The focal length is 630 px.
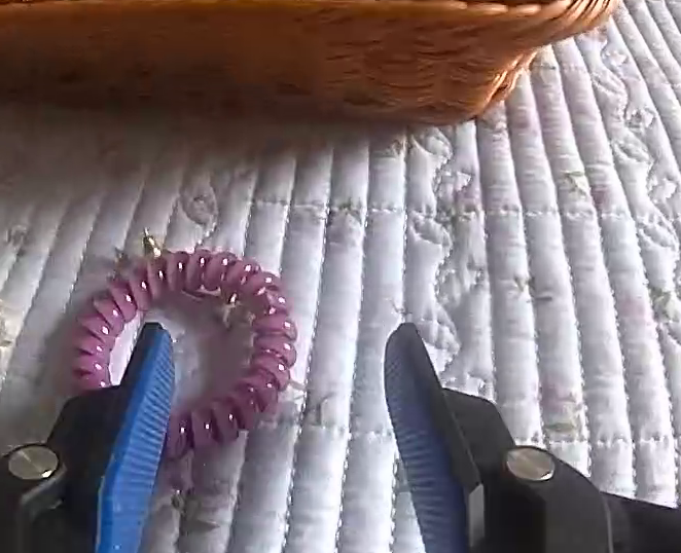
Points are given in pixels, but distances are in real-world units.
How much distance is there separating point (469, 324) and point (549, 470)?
75 millimetres

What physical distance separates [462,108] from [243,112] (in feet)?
0.229

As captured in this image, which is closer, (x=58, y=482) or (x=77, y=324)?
(x=58, y=482)

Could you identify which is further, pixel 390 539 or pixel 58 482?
pixel 390 539

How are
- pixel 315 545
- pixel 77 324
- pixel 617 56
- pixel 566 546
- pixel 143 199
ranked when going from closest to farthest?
pixel 566 546, pixel 315 545, pixel 77 324, pixel 143 199, pixel 617 56

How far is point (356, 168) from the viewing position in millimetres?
187

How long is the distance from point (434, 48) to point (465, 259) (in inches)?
2.20

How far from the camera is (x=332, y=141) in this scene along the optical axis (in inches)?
7.58

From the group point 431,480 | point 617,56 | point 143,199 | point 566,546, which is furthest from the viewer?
point 617,56

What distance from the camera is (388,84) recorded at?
0.552ft

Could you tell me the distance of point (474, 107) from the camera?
184 millimetres

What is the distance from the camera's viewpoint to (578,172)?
0.599ft

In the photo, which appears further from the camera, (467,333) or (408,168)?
(408,168)

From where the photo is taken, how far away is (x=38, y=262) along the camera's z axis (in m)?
0.167

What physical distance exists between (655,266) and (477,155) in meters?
0.064

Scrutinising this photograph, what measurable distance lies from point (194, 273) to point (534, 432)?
0.293ft

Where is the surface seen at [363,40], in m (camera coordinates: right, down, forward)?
(0.006, -0.055, 0.141)

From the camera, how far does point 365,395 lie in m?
0.146

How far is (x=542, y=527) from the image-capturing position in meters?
0.072

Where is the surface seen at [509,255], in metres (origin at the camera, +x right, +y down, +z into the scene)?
(0.045, -0.005, 0.166)

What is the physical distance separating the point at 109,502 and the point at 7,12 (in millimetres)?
128

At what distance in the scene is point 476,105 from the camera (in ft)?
0.599

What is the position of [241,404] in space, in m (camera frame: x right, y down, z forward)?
(-0.021, 0.028, 0.136)
